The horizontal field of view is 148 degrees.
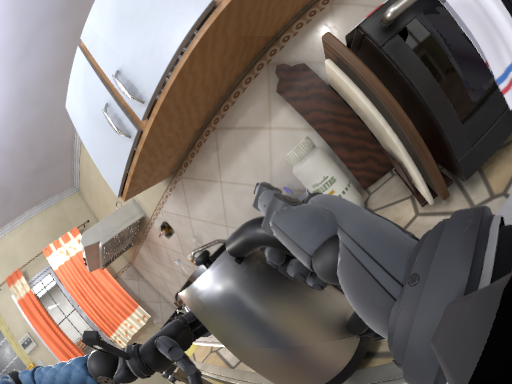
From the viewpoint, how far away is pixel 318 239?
0.273 ft

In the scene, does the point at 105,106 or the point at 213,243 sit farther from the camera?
the point at 213,243

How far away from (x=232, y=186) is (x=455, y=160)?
74.8 cm

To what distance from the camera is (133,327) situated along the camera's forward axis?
125.7 cm

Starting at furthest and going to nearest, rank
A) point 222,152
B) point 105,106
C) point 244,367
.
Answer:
1. point 222,152
2. point 105,106
3. point 244,367

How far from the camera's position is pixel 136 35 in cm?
35.0

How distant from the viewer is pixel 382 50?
19.5 cm

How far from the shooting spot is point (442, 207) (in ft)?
0.833

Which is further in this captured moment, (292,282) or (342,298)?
(342,298)

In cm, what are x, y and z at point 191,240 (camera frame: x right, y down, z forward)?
(-37.2, 28.0, 108.3)

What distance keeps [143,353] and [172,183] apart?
0.847m

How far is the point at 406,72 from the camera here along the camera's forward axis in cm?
18.9

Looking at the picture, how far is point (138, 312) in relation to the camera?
1.405 meters

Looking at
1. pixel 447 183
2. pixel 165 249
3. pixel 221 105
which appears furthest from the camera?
pixel 165 249

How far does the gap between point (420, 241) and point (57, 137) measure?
199.5cm

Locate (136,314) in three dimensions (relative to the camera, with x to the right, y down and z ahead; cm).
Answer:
(-110.6, 113.4, 135.9)

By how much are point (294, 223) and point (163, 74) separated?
469 millimetres

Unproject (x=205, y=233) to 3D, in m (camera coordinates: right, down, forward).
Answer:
(-0.266, 0.218, 1.008)

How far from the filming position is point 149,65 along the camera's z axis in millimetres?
376

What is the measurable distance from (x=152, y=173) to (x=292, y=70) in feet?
2.103

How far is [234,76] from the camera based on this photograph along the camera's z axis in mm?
597

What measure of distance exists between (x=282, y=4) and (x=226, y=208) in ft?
2.651

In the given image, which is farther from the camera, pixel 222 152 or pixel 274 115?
pixel 222 152
